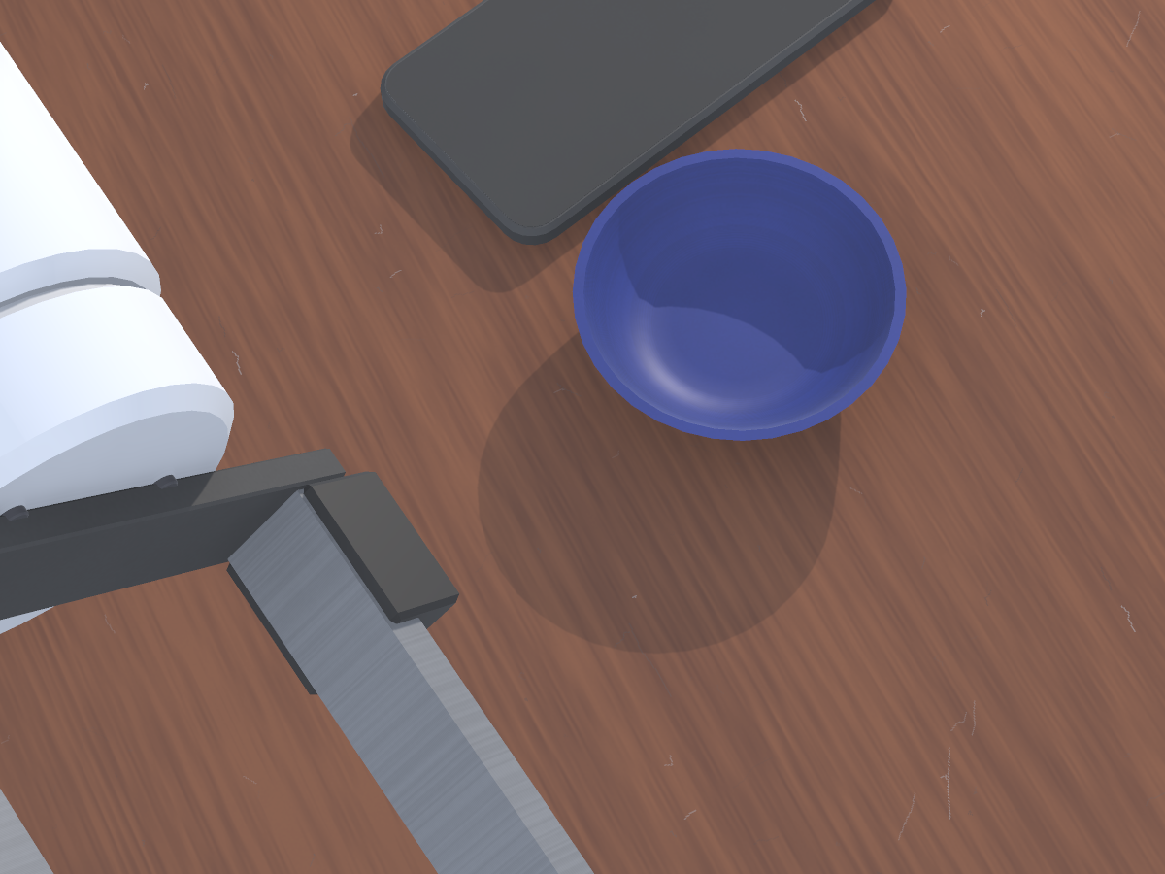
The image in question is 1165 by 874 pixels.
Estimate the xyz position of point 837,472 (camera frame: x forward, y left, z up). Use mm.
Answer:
(721, -70, -10)

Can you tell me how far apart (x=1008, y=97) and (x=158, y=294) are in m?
0.41

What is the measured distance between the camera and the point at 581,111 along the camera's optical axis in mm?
765

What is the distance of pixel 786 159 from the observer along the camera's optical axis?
2.426 ft

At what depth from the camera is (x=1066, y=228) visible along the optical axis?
0.75 m

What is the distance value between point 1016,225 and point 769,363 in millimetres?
85

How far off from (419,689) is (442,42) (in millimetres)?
381

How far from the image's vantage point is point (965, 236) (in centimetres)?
75.3

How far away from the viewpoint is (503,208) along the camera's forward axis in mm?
751

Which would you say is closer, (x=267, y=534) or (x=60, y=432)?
(x=60, y=432)

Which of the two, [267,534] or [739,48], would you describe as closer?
[267,534]

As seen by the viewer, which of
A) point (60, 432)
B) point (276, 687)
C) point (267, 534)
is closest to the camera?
point (60, 432)

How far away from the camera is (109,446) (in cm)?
38.5

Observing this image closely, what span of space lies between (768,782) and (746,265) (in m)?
0.15

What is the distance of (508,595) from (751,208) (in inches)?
5.23

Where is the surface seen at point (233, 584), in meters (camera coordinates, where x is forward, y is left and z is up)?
(0.711, 0.094, -0.040)

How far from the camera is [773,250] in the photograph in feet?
2.45

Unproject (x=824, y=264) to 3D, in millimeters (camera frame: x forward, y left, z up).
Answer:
(742, -68, 48)

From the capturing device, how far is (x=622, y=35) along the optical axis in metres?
0.78

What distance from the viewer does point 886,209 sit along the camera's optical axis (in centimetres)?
75.7

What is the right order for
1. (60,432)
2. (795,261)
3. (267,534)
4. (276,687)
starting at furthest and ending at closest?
(795,261), (276,687), (267,534), (60,432)

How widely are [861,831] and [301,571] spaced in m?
0.28
